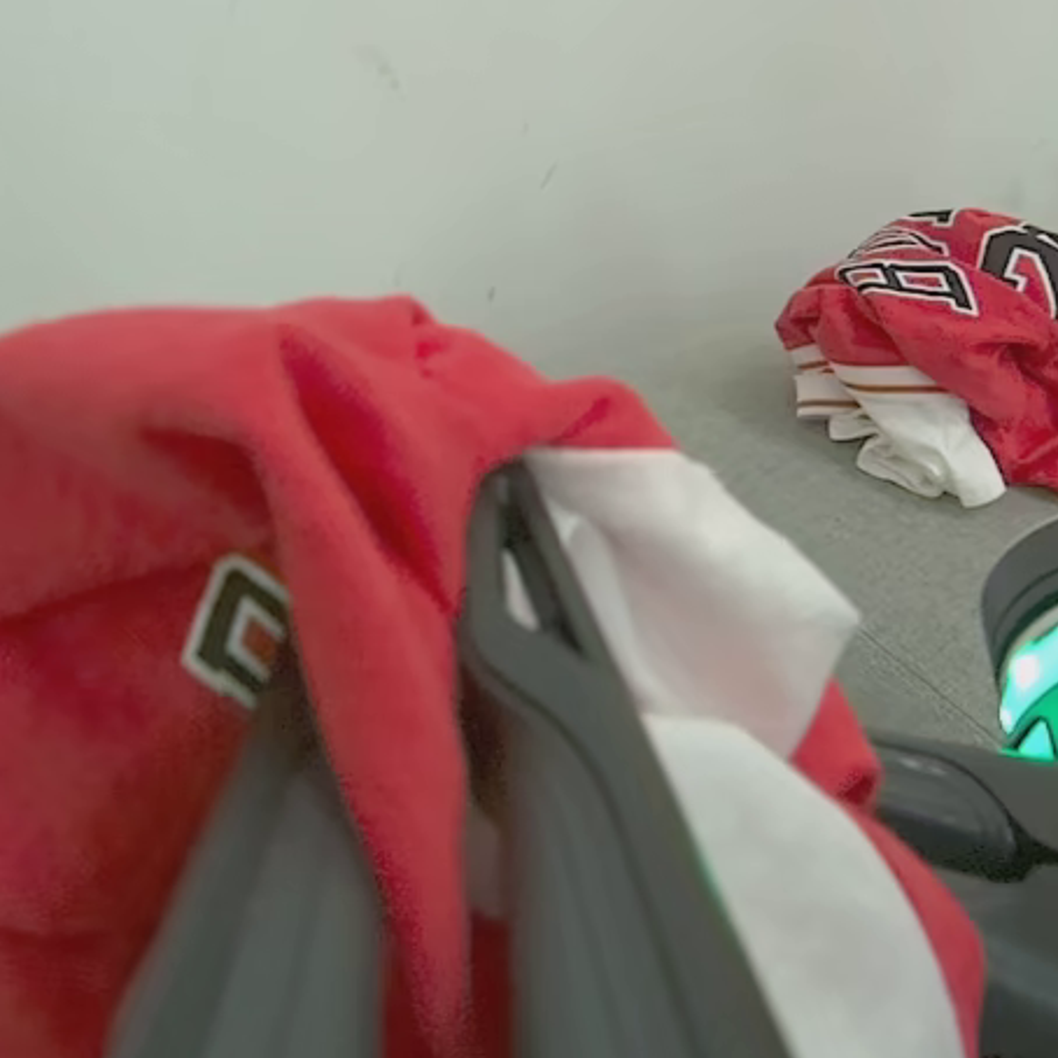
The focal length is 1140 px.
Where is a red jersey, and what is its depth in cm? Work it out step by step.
Pixel: (979, 334)
Edges: (922, 212), (977, 507)
Size in the image = √((977 - 922)² + (507 - 212)²) = 300 px
Actual size ≈ 14.4 cm
Depth = focal length × actual size / size in the image = 1140 × 14.4 / 300 = 54.7 cm
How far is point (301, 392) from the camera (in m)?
0.080
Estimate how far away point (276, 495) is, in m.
0.073
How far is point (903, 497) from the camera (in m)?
0.539
